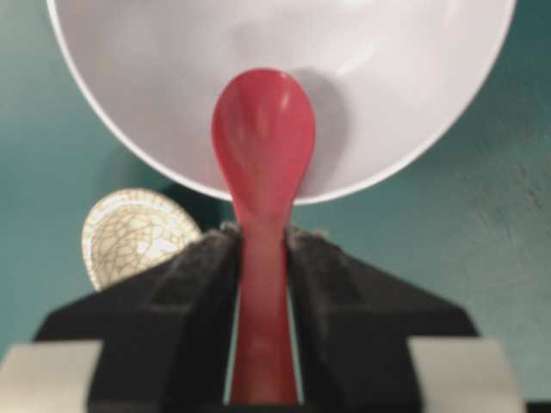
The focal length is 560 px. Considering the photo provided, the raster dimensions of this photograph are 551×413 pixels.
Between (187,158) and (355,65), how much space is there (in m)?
0.08

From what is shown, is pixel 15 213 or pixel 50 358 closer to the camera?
pixel 50 358

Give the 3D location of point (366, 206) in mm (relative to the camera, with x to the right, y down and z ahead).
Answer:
(47, -4, 279)

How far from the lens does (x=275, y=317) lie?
0.491 feet

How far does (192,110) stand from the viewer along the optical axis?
23.1 centimetres

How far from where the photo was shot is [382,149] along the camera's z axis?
0.21m

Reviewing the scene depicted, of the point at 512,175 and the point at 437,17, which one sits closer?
the point at 437,17

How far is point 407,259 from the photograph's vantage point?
285mm

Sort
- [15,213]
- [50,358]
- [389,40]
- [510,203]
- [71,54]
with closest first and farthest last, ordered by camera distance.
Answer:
[50,358] < [71,54] < [389,40] < [510,203] < [15,213]

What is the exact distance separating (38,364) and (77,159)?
23.9 cm

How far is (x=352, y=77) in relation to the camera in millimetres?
237

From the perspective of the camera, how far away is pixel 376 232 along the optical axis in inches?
11.14

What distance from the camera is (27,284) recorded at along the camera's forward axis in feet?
1.09

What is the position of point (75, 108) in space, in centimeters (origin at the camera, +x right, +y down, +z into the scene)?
(-10.0, -5.4, 28.4)

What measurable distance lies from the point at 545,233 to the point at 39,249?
27.0 centimetres

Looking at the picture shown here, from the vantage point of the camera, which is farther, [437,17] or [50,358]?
[437,17]

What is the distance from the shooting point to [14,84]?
28.3 cm

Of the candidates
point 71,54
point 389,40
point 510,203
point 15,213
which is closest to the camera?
point 71,54

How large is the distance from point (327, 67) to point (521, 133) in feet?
0.31

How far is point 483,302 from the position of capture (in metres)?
0.29

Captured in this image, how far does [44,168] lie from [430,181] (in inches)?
7.90

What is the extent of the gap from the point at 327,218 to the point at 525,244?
97 millimetres

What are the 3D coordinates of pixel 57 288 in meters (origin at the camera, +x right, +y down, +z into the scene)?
(-0.127, 0.044, 0.330)
